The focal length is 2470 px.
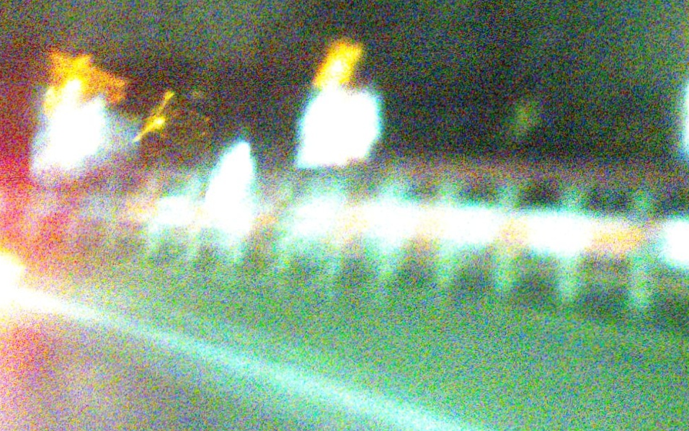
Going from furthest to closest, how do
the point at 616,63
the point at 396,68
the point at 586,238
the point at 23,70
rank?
the point at 23,70 > the point at 396,68 > the point at 586,238 > the point at 616,63

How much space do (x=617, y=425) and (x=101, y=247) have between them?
19261 mm

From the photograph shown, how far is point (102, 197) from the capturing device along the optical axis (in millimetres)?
32626

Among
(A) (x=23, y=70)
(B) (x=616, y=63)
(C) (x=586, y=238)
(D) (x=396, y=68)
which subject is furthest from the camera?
(A) (x=23, y=70)

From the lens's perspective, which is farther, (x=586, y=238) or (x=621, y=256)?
(x=586, y=238)

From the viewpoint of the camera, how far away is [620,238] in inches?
745

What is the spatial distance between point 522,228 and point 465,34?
14.9 ft

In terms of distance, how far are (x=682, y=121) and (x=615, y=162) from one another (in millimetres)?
568

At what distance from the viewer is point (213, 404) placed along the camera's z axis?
50.6 ft

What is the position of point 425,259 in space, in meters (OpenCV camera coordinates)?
(0.74, 0.40, 22.57)

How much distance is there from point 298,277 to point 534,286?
217 inches

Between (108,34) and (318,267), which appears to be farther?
(108,34)

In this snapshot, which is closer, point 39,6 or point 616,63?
point 616,63

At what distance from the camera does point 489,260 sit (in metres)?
21.4

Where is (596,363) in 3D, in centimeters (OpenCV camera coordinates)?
(183, 107, 1807)

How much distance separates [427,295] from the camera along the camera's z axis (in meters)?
25.2

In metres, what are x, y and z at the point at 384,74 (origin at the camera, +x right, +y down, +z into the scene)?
(0.41, -1.44, 25.38)

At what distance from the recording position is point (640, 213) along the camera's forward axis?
18.0 meters

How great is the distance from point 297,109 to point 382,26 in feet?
4.12

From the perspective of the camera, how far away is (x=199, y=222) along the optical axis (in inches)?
1108

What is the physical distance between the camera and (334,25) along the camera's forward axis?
25274 mm

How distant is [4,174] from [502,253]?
2000 cm

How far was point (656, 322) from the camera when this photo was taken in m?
18.3
